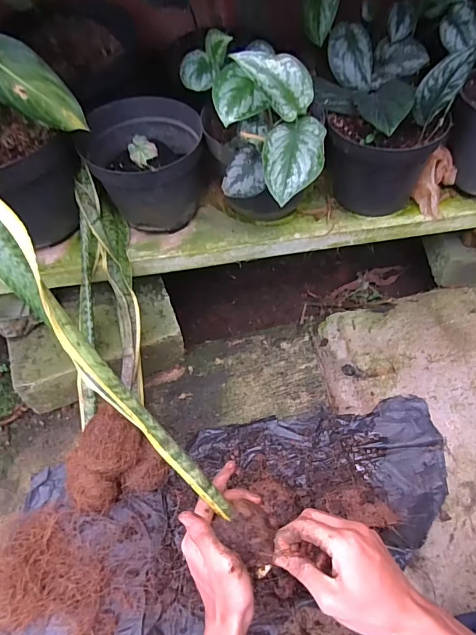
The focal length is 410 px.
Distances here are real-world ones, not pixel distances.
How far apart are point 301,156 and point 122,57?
0.51 metres

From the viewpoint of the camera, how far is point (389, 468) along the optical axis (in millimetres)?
583

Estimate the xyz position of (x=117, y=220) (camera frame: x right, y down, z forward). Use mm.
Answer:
(-181, -142, 687)

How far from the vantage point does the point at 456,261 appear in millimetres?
741

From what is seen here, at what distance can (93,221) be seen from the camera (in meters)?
0.64

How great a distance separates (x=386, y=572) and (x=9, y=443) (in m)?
0.61

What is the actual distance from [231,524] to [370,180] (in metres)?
0.52

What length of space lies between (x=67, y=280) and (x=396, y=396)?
556mm

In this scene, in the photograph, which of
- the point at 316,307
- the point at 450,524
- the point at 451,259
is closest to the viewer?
the point at 450,524

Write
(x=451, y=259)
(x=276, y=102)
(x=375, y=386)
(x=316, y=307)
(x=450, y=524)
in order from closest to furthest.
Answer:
(x=276, y=102) → (x=450, y=524) → (x=375, y=386) → (x=451, y=259) → (x=316, y=307)

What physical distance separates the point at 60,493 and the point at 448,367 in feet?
2.18

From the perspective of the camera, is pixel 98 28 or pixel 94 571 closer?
pixel 94 571

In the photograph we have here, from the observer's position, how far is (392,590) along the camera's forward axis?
277 mm

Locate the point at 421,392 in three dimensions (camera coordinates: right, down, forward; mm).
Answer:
(314, 128, 654)

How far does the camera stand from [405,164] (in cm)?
61.4

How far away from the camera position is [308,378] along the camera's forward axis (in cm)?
68.7

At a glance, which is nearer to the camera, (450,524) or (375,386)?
(450,524)

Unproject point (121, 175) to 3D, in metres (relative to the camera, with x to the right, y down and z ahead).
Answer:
(-0.147, -0.178, 0.593)

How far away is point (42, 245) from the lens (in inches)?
26.43

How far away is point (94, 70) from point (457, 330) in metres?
0.77

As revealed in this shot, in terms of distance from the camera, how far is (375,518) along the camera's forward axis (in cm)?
51.4

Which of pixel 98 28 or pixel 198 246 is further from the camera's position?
pixel 98 28

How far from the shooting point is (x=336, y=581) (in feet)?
0.96
